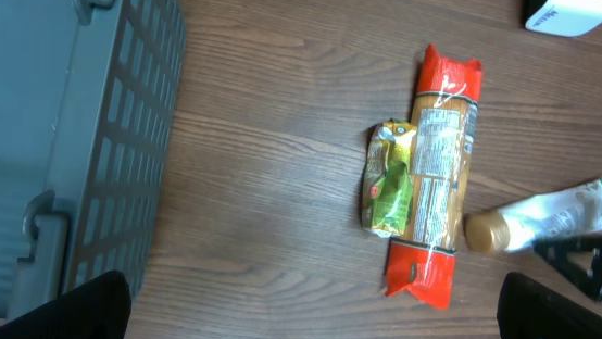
**Is the grey plastic basket at (33, 174) at a distance of less than 300 millimetres from the tips of the gripper fingers? (Y/N)**
N

